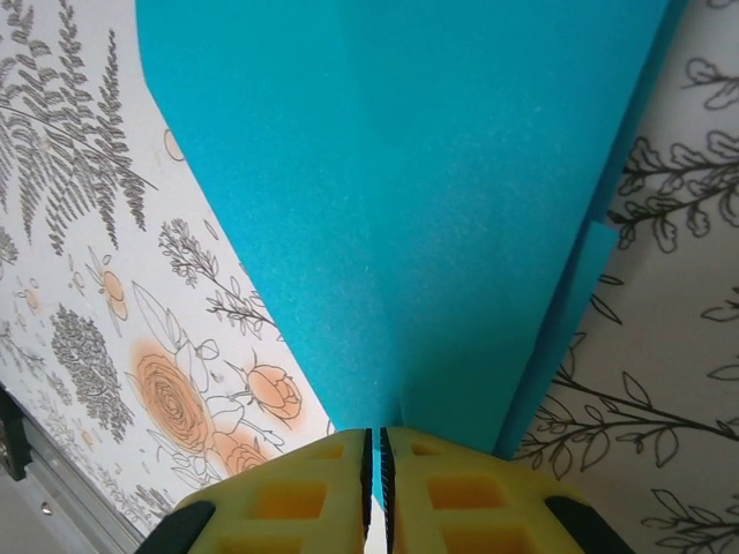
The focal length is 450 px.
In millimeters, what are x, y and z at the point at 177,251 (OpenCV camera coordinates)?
(-52, -7, 120)

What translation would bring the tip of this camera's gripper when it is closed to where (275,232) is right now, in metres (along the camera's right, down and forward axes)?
(-0.022, -0.045, 0.001)

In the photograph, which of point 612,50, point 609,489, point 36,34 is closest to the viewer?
point 612,50

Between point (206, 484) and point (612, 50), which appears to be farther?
point (206, 484)

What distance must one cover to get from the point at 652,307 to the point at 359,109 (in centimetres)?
5.3

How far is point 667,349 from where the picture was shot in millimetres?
62

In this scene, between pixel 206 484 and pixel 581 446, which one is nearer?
pixel 581 446

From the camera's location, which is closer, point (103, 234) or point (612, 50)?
point (612, 50)

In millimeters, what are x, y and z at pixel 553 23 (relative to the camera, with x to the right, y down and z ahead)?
(23, -32, 56)

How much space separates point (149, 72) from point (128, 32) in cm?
1.1

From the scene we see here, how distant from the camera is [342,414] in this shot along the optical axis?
0.325ft

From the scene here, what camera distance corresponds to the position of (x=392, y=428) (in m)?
0.086

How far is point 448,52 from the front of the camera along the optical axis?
6.4 centimetres

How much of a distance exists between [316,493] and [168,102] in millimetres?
89

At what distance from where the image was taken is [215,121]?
3.72 inches

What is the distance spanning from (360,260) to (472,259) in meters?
0.022

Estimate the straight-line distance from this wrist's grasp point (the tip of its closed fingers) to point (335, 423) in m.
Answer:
0.013

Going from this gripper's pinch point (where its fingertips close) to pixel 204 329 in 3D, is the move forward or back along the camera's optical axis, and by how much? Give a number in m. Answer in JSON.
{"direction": "forward", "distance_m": 0.033}

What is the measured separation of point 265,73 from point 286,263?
0.037 metres

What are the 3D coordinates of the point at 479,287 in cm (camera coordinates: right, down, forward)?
(1.7, 0.2, 7.2)

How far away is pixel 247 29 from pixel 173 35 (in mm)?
22

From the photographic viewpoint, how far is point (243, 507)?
6.2 centimetres

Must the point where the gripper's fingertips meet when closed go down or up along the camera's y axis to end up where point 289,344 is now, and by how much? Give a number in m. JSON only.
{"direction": "up", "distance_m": 0.020}

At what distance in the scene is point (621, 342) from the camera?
2.56 inches

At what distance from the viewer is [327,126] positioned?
79mm

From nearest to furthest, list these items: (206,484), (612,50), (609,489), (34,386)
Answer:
(612,50), (609,489), (206,484), (34,386)

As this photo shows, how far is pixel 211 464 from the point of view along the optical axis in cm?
15.1
